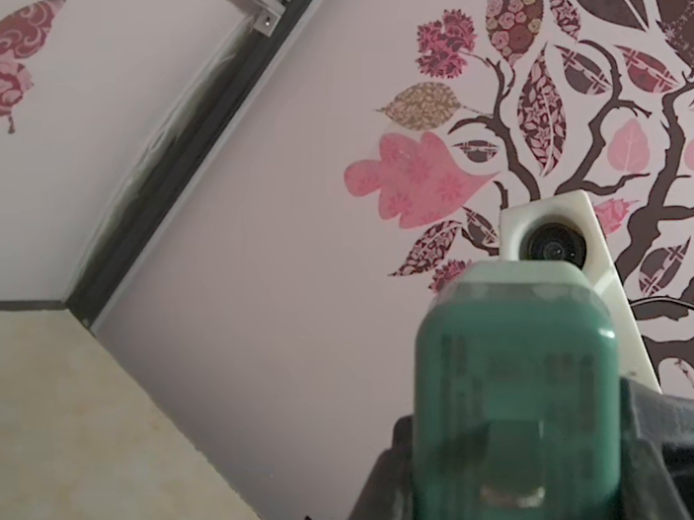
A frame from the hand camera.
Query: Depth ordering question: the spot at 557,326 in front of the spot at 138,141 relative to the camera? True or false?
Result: True.
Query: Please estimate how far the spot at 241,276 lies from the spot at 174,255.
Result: About 10.1 centimetres.
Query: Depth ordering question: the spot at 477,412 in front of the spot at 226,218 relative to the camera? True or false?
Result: True.
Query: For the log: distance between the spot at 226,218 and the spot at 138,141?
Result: About 13.9 centimetres.
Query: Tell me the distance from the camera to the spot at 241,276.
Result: About 88.4 centimetres.
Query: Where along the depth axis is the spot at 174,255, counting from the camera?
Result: About 92.8 centimetres.
